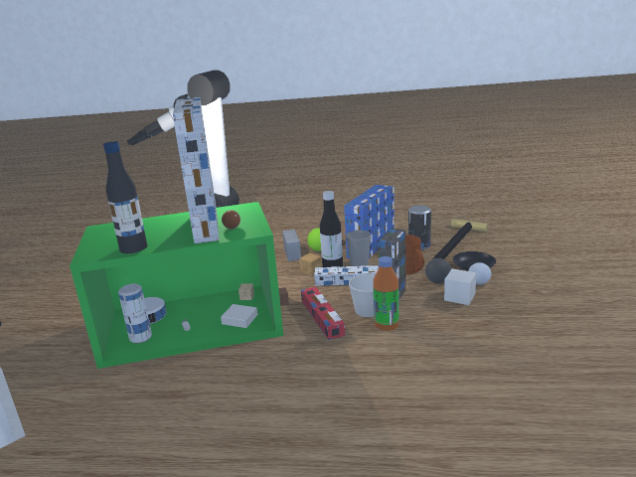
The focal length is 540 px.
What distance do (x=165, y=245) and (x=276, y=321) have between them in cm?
30.9

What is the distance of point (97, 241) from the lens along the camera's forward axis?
3.911 feet

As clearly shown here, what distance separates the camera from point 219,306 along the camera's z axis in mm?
1373

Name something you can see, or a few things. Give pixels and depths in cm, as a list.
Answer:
- bottle [330, 234]: 150.3 cm
- block [310, 263]: 152.4 cm
- box [323, 313]: 127.9 cm

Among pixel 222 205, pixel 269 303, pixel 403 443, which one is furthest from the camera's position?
pixel 222 205

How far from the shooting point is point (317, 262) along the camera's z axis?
5.065ft

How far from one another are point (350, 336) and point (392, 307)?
0.116m

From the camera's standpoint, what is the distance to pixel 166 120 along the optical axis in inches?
67.13

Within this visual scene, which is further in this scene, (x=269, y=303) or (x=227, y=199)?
(x=227, y=199)

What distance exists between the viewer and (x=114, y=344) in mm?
1238

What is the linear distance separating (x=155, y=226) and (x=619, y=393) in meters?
1.017

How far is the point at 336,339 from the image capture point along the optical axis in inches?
48.81

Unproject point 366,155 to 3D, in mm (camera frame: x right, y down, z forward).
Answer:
(238, -413, 2706)

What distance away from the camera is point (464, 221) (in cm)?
177.1

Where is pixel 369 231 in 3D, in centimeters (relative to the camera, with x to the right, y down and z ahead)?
(14.8, -2.2, 159.2)

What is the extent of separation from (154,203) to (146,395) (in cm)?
129.3

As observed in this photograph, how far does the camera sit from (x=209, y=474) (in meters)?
0.893

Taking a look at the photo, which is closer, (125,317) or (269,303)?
(125,317)
